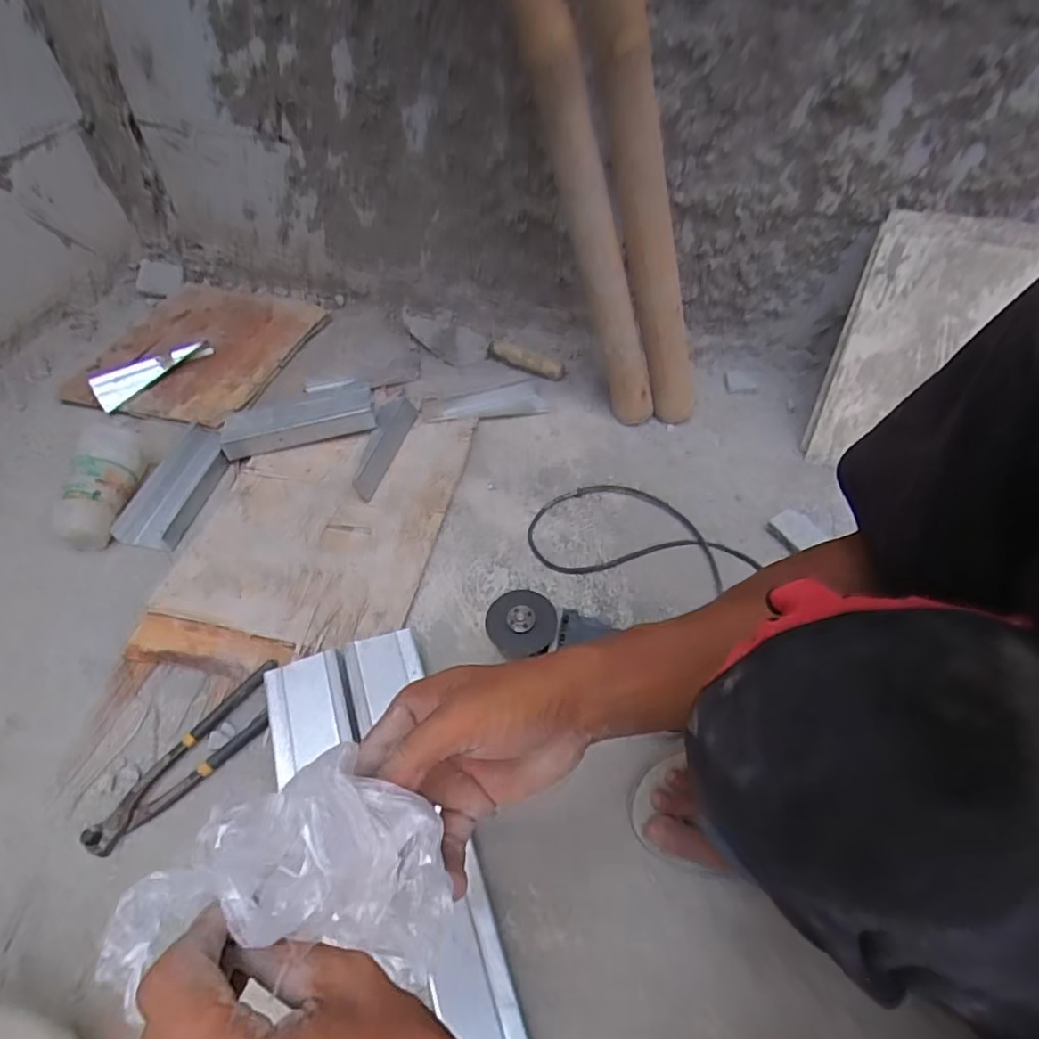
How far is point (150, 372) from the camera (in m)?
0.922
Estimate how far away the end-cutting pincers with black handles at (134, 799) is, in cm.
58.7
